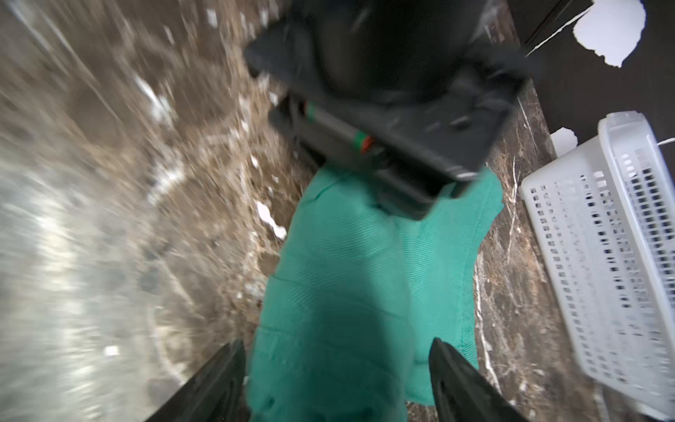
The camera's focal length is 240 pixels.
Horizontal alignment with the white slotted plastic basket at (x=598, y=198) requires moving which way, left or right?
right
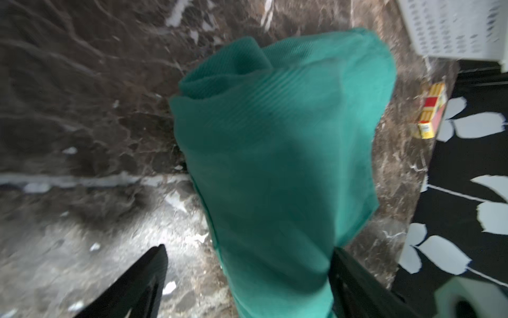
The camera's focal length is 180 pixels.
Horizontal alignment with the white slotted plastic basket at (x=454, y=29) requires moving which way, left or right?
right
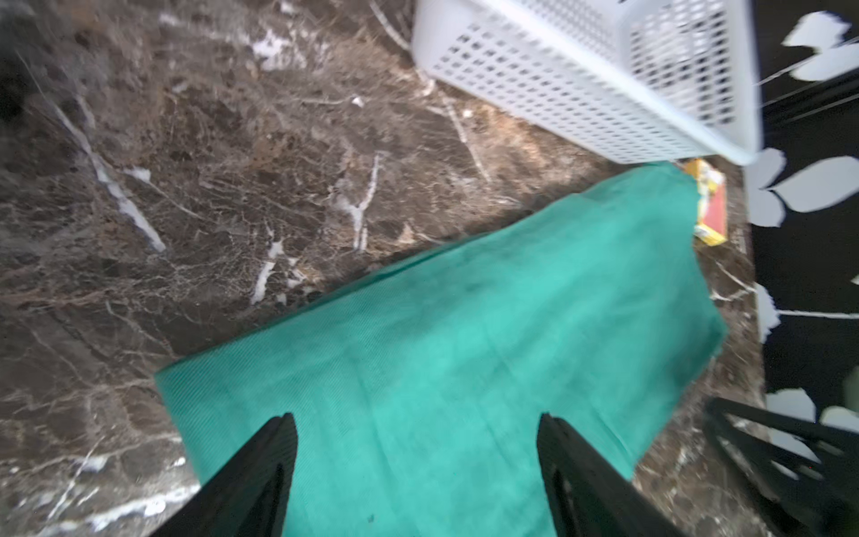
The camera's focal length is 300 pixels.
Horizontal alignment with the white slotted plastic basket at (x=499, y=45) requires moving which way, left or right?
right
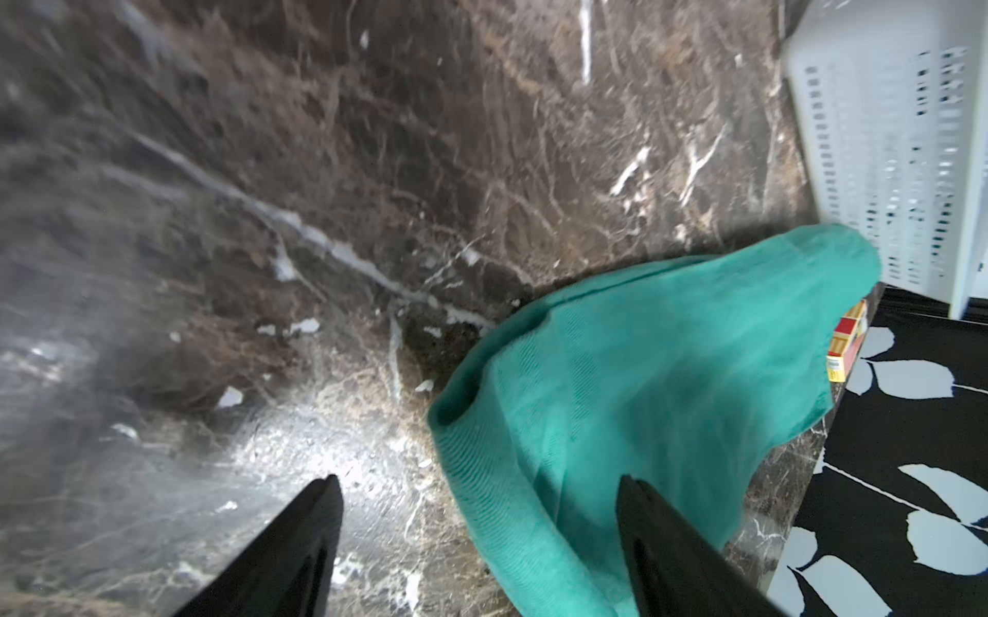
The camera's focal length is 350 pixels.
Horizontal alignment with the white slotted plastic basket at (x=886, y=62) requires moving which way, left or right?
right
